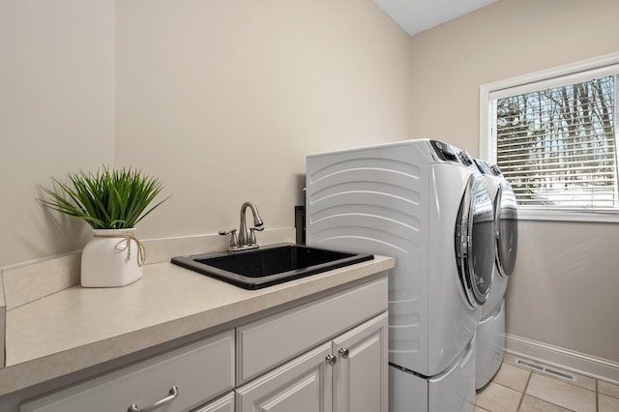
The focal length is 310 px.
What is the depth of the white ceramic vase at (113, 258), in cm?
92.2
